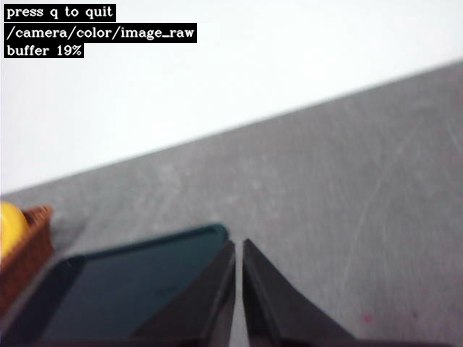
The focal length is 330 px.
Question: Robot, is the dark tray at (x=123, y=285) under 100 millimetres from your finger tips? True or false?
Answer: false

